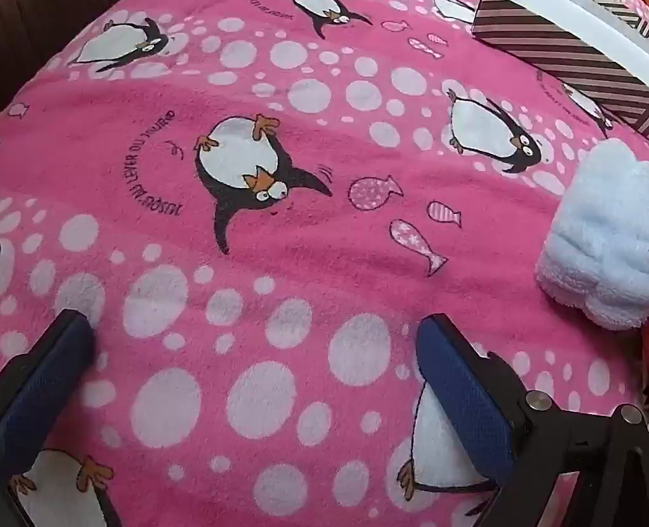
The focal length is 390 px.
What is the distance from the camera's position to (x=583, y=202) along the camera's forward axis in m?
0.113

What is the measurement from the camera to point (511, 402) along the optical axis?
77mm

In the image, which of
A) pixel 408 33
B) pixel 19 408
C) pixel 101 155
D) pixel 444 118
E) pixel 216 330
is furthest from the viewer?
pixel 408 33

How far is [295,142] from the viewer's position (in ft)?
0.468

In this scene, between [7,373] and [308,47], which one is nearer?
[7,373]

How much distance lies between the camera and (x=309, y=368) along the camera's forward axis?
0.104 metres

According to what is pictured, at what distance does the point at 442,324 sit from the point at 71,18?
16.49 inches

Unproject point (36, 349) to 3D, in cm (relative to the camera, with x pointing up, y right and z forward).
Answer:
(-2.4, -6.9, 7.5)

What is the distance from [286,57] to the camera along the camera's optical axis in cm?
16.9

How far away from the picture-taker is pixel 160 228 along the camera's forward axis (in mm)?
116

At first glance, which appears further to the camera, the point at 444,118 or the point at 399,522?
the point at 444,118

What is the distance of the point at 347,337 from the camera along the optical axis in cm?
11.0

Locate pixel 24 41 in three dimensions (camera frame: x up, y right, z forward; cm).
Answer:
(19.3, -25.9, 22.5)

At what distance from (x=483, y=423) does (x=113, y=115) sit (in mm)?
168

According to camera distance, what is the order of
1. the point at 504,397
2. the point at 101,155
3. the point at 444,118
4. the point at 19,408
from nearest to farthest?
the point at 19,408
the point at 504,397
the point at 101,155
the point at 444,118

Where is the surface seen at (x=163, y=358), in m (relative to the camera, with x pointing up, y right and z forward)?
(-0.027, -0.043, 0.098)

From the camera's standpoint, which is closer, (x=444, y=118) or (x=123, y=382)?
(x=123, y=382)

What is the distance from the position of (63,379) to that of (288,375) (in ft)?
0.195

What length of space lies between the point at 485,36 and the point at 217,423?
0.850ft

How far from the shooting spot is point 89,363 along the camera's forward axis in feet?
0.302

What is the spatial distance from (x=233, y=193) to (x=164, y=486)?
94 mm

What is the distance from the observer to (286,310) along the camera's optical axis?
11.1 centimetres

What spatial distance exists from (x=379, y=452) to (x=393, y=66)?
0.172 metres
